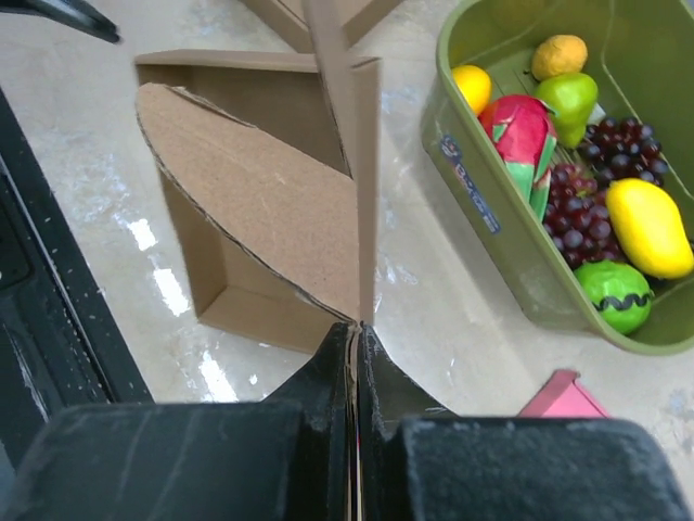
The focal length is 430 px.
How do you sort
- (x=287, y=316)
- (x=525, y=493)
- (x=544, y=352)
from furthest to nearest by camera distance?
(x=544, y=352), (x=287, y=316), (x=525, y=493)

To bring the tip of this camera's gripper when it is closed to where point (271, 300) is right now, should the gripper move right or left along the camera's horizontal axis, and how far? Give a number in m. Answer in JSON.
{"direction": "left", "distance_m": 0.085}

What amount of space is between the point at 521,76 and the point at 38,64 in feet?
2.011

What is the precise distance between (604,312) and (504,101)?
0.247 metres

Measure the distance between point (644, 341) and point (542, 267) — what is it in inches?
4.47

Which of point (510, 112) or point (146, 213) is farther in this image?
point (146, 213)

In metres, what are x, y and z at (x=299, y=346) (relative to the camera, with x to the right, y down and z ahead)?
(-0.055, 0.078, 0.418)

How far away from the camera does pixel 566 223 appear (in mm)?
465

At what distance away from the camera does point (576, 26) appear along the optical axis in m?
0.515

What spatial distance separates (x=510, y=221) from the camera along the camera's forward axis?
1.387ft

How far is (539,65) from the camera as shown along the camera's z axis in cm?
53.3

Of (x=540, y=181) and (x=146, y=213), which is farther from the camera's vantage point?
(x=146, y=213)

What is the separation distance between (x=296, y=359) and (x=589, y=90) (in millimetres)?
462

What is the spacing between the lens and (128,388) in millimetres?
478

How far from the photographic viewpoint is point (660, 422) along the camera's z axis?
1.747 feet

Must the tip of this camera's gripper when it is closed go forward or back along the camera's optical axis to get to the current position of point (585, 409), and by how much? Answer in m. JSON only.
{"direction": "back", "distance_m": 0.117}

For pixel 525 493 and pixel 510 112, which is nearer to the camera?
pixel 525 493

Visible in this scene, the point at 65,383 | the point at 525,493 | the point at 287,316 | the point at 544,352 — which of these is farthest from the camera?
the point at 544,352

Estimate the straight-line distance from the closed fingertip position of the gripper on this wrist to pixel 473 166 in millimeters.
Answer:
333

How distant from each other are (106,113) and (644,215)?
2.074 ft

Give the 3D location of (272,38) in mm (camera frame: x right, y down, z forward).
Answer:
(-109, -301, 558)

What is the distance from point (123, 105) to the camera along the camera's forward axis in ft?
1.722

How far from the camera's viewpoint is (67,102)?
0.519m

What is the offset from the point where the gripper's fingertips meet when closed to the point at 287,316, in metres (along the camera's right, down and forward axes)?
(-0.067, 0.032, 0.280)

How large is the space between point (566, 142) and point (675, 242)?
17.5 centimetres

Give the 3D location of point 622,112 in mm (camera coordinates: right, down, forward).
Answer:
(337, -195, 532)

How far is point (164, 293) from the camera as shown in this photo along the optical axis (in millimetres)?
497
